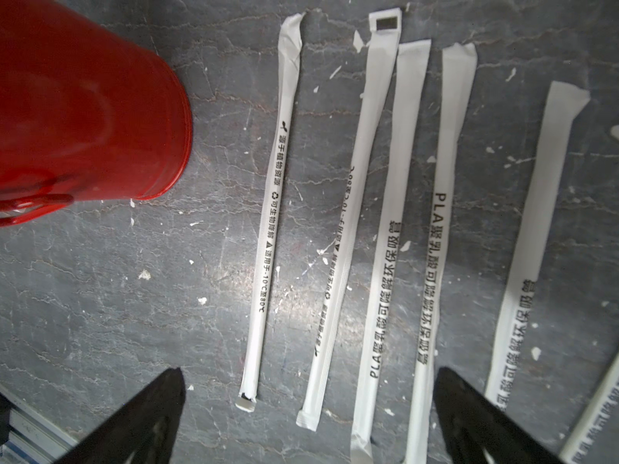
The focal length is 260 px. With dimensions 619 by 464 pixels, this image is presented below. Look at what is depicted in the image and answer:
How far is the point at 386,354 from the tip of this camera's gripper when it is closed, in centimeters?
8.0

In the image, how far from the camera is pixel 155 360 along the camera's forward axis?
211mm

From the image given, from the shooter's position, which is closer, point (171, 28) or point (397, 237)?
point (397, 237)

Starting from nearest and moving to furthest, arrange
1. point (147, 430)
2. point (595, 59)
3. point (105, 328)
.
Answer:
point (147, 430)
point (595, 59)
point (105, 328)

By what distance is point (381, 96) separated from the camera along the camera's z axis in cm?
13.6

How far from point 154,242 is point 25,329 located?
0.184 metres

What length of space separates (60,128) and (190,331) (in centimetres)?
14.3

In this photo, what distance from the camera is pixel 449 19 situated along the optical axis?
0.124 m

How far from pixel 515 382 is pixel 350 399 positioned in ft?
0.311

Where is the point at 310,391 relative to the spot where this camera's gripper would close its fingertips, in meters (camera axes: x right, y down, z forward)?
(-0.002, 0.049, 0.079)

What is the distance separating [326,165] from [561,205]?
11.8 cm

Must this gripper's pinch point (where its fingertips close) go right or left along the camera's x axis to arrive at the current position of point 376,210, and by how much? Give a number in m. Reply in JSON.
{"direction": "right", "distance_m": 0.036}

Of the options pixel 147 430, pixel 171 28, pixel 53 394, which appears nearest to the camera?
pixel 147 430

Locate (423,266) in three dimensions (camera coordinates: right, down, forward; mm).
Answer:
(64, 18, 145)

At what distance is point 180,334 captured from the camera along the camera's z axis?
0.200 m

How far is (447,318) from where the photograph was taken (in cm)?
14.6

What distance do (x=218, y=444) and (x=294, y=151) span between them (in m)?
0.218

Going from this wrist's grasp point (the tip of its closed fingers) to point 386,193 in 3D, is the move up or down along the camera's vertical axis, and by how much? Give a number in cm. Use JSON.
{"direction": "up", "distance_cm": 7.1}

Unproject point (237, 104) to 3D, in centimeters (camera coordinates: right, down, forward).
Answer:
(-4.4, -7.3, 15.9)

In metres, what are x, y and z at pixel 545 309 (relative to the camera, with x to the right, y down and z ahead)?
(0.122, 0.038, 0.133)

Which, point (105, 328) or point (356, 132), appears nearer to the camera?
point (356, 132)

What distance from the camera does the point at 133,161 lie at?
140 millimetres

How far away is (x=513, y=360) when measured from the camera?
13.4 centimetres

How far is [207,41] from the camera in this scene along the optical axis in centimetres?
15.8

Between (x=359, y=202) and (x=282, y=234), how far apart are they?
52 mm

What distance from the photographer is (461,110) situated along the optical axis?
0.127 meters

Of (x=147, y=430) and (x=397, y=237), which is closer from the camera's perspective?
(x=147, y=430)
